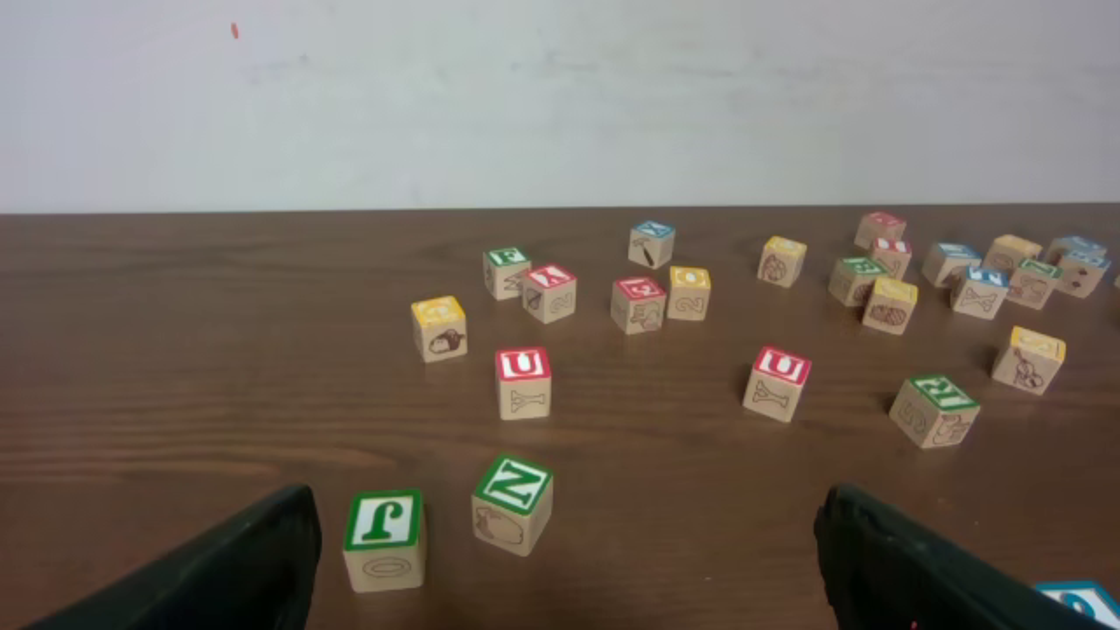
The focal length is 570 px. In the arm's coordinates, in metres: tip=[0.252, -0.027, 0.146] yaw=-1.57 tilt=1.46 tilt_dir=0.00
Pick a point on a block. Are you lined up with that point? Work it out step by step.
Block: at (511, 501)
Where the gripper would land, going straight down: below the picture
Error right in the picture ≈ -0.015 m
Error up in the picture ≈ 0.107 m
Picture right, in the arm's axes = (cos(yaw), sin(yaw)) = (cos(-1.57), sin(-1.57)) = (0.001, -1.000)
Picture up, in the arm's axes = (-sin(yaw), cos(yaw)) = (1.000, 0.001)
Move = error right · picture right + error up · picture up = -0.015 · (0.001, -1.000) + 0.107 · (1.000, 0.001) = (0.107, 0.015) m
Target = tip + move = (0.252, -0.027) + (0.107, 0.015) = (0.359, -0.012) m
Length of the move = √(0.107² + 0.015²) = 0.108 m
Lined up (within 0.02 m)? 0.108 ≥ 0.02, so no
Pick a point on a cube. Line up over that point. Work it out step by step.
Cube: at (935, 410)
Where the gripper would land, going straight down: below the picture
Error right in the picture ≈ 0.219 m
Error up in the picture ≈ 0.180 m
Picture right, in the arm's axes = (cos(yaw), sin(yaw)) = (cos(-1.57), sin(-1.57)) = (0.001, -1.000)
Picture up, in the arm's axes = (-sin(yaw), cos(yaw)) = (1.000, 0.001)
Move = error right · picture right + error up · picture up = 0.219 · (0.001, -1.000) + 0.180 · (1.000, 0.001) = (0.180, -0.219) m
Target = tip + move = (0.252, -0.027) + (0.180, -0.219) = (0.432, -0.246) m
Length of the move = √(0.180² + (-0.219)²) = 0.283 m
Lined up before moving (within 0.02 m)? 0.283 ≥ 0.02, so no
